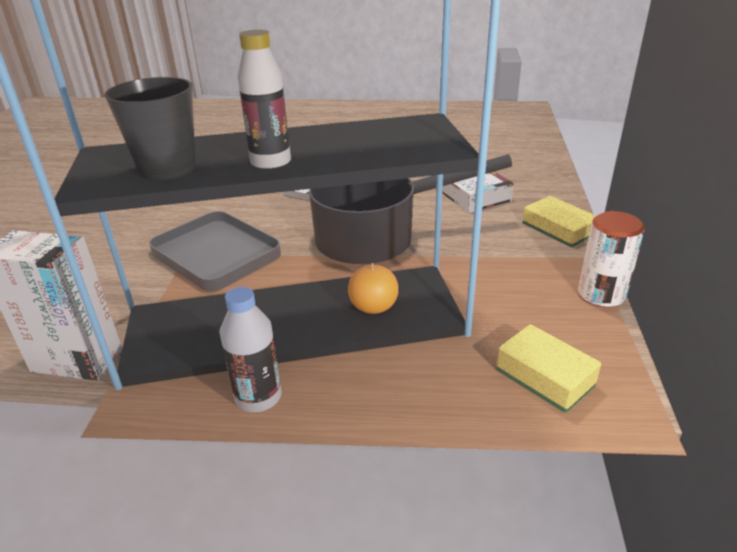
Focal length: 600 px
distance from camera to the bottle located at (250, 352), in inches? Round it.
26
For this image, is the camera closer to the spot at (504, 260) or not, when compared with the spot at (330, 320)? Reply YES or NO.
NO
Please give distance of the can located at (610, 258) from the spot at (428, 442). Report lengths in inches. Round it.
14
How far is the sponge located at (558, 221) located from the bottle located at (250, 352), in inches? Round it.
23
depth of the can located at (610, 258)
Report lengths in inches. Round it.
31
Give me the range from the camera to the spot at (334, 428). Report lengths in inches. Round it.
27
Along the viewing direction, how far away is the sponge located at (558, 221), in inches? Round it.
39
